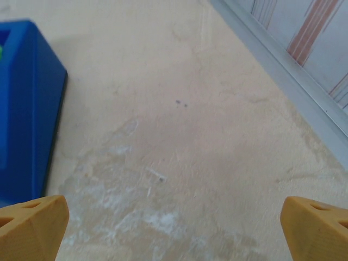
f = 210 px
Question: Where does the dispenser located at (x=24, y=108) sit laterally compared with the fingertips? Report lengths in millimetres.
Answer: Left 114 millimetres.

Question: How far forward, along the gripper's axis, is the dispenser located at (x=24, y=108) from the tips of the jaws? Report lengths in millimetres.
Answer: Approximately 81 millimetres.

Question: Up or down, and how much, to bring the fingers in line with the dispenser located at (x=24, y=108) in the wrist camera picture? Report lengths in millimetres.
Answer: Up 14 millimetres.

